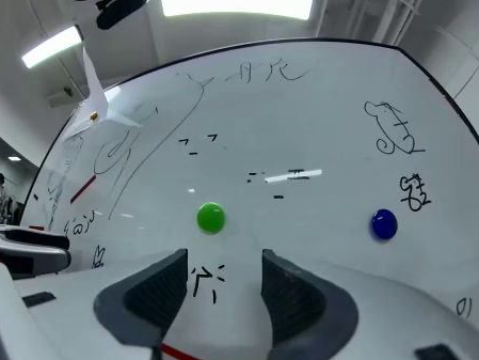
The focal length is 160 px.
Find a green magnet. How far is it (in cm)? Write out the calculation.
Position in the image: (210, 216)
Edge pixels: (210, 203), (210, 233)
Apparent size = 233 - 203 = 30 px
Actual size ≈ 3.1 cm
Distance from the camera = focal length · actual size / apparent size = 160 · 3.1 / 30 = 16.5 cm
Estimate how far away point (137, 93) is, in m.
0.380
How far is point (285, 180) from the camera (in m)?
0.170
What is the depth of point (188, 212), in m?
0.178
